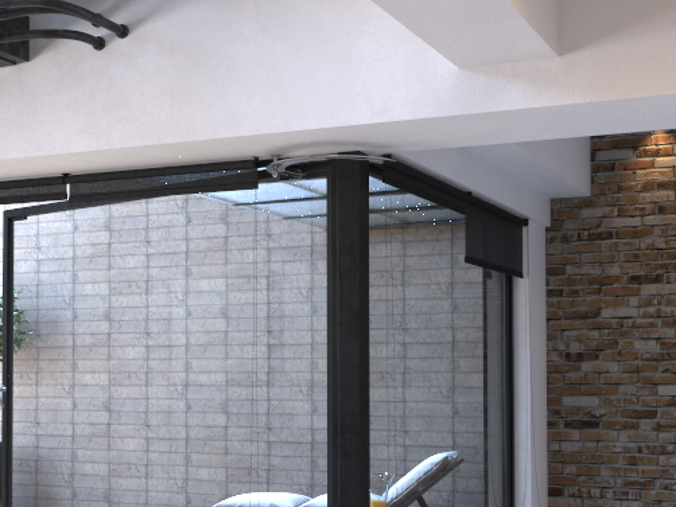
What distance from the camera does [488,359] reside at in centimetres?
704

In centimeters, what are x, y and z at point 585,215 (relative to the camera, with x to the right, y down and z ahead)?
(158, -24, 784)

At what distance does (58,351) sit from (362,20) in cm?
277

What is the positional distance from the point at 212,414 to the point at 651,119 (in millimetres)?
2392

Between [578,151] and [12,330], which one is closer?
[12,330]

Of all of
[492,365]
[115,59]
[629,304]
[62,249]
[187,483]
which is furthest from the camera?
[629,304]

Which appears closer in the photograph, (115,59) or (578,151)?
(115,59)

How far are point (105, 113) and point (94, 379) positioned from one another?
5.63 feet

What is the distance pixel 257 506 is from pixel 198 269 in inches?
46.1

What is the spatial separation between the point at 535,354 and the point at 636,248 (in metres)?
0.93

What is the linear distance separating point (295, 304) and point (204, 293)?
59 centimetres

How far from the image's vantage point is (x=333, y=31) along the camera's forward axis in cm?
465

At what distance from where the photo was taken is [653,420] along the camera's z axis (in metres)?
7.56

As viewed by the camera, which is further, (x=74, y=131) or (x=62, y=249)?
(x=62, y=249)

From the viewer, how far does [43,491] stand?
6.37 meters

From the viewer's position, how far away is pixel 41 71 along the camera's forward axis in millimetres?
5174

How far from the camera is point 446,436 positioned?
625 centimetres

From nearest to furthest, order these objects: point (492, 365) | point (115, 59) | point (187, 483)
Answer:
point (115, 59), point (187, 483), point (492, 365)

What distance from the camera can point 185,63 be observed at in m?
4.90

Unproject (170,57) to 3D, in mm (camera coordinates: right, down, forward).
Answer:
(-690, -805, 4926)

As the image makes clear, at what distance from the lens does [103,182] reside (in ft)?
18.2

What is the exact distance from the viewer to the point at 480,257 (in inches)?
259

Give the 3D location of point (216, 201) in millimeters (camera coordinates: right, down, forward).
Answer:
(-581, -248, 5676)
